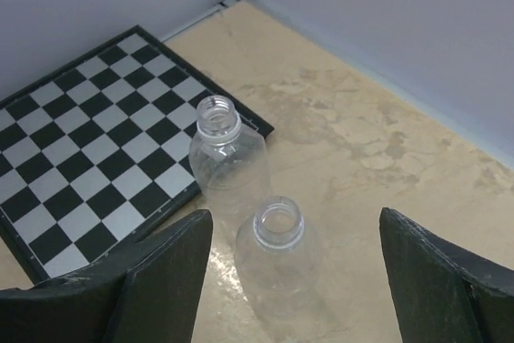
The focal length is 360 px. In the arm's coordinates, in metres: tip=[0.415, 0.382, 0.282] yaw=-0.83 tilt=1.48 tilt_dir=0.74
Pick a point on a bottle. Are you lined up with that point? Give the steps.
Bottle: pixel (229, 164)
Spot straight below the gripper: (294, 335)
Error right in the picture ≈ -0.050 m
Error up in the picture ≈ 0.093 m
Picture right, in the arm's axes = (cos(yaw), sin(yaw)) = (cos(-0.83), sin(-0.83)) = (0.675, -0.738)
Picture up, in the arm's axes = (-sin(yaw), cos(yaw)) = (0.738, 0.675)
Move = error right × picture right + error up × picture up = -0.050 × (0.675, -0.738) + 0.093 × (0.738, 0.675) = (0.035, 0.100) m
Target = tip + move = (0.415, 0.382) + (0.035, 0.100) = (0.450, 0.482) m
Length of the move = √(0.035² + 0.100²) = 0.106 m
Lined up (within 0.02 m)? 0.106 ≥ 0.02, so no
